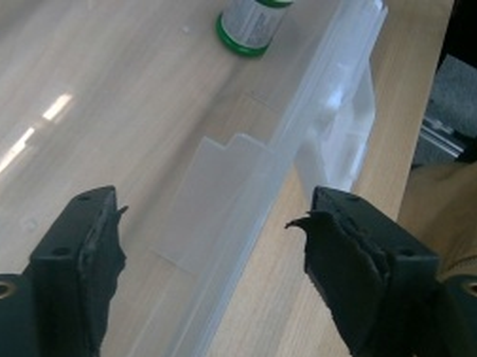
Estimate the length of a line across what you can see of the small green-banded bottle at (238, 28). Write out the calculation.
Real size ≈ 3.9 cm
Edges: (216, 28), (277, 28)
Size in the image = 277 − 216 = 61 px
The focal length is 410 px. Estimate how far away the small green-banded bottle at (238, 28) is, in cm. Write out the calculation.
Distance = focal length × real size / size in the image = 410 × 3.9 / 61 = 26.2 cm
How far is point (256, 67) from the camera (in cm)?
26.3
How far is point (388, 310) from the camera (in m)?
0.079
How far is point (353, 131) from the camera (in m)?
0.180
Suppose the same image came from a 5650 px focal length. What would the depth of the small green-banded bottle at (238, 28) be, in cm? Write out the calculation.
Distance = focal length × real size / size in the image = 5650 × 3.9 / 61 = 361.2 cm
